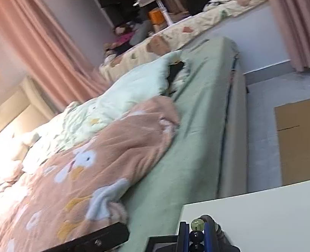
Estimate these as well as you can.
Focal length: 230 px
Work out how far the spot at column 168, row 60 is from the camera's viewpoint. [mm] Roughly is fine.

1016 millimeters

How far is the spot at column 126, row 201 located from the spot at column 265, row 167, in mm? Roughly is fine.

705 millimeters

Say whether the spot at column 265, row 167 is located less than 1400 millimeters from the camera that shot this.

yes

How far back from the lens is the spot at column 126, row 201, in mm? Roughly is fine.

493 millimeters

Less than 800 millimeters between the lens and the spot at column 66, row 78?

no

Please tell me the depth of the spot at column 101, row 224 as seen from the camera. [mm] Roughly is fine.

400 millimeters

